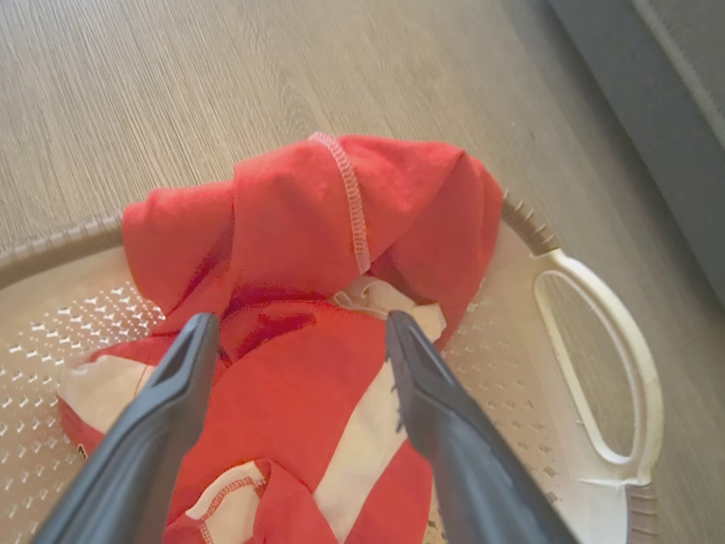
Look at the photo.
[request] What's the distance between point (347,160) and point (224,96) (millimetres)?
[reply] About 224 millimetres.
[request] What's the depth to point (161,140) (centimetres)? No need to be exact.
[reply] About 32 centimetres.
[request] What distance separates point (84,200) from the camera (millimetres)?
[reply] About 294 millimetres.
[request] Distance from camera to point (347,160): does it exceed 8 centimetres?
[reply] Yes.
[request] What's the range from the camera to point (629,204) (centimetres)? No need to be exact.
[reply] About 46 centimetres.
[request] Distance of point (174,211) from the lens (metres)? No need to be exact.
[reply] About 0.16 metres.
